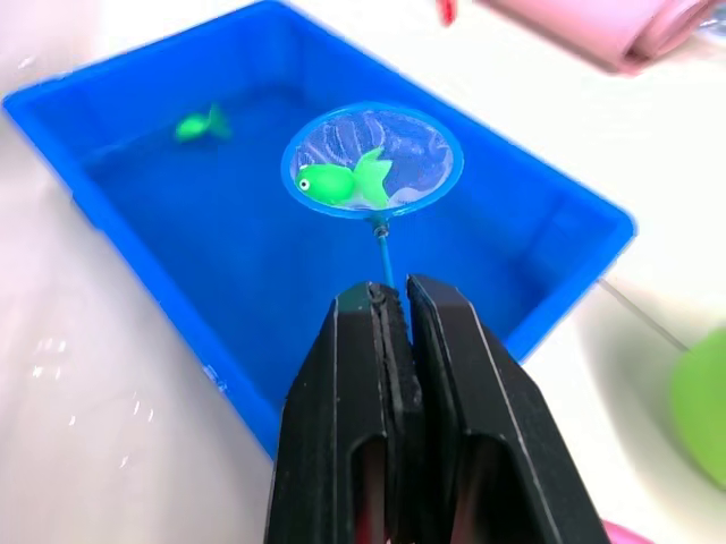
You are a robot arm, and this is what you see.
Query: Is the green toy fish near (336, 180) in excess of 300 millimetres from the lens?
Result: no
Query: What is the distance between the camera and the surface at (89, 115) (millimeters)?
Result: 258
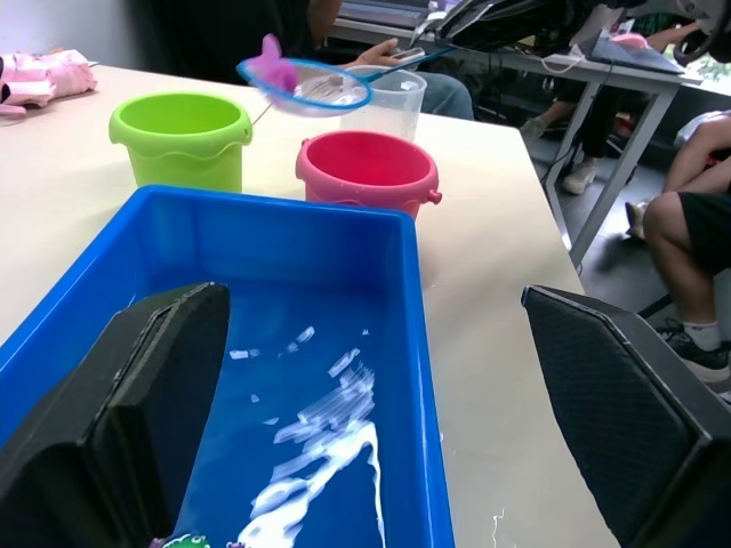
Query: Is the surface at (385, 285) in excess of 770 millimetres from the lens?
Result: no
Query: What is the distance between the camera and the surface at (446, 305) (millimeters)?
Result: 365
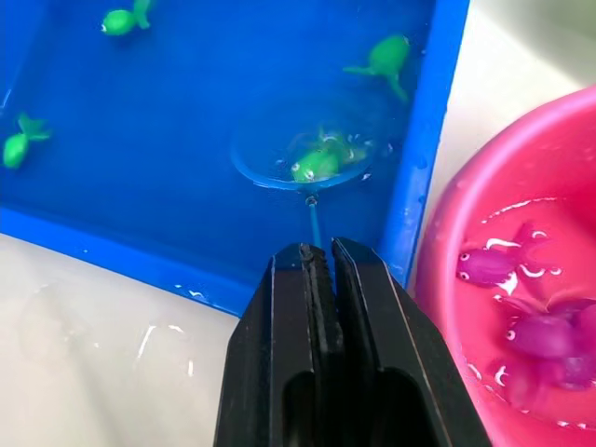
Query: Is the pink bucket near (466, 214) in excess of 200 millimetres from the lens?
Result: no
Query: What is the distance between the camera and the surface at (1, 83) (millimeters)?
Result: 213
